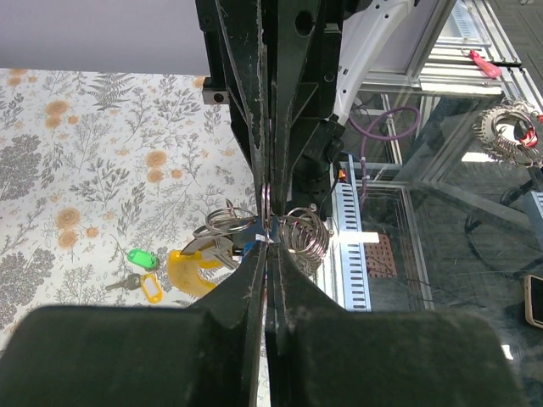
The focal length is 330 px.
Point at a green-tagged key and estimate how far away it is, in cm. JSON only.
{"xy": [144, 259], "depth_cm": 51.9}
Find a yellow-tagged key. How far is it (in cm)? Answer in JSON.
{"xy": [151, 287], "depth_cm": 50.1}
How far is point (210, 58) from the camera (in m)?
0.19
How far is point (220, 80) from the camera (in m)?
0.19
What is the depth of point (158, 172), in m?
0.61
